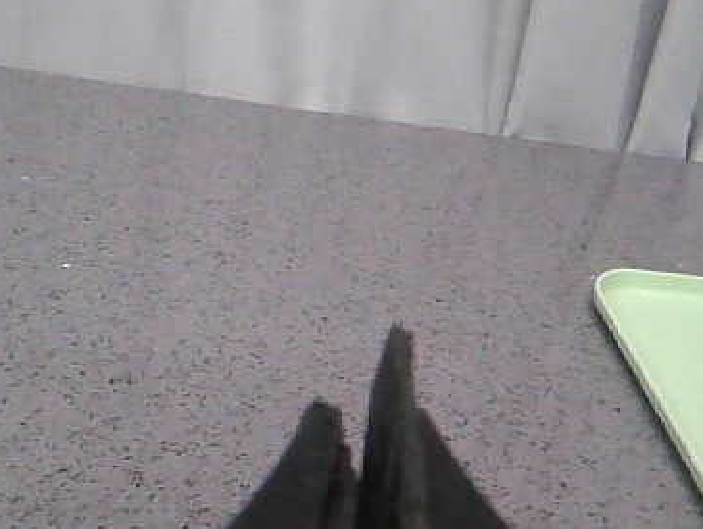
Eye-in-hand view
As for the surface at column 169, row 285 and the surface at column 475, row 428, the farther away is the surface at column 169, row 285.
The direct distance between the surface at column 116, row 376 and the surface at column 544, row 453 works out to 20 cm.
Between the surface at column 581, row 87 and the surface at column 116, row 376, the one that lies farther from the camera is the surface at column 581, row 87.
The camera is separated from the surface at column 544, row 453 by 42 cm.
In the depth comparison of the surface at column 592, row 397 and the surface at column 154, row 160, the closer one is the surface at column 592, row 397.
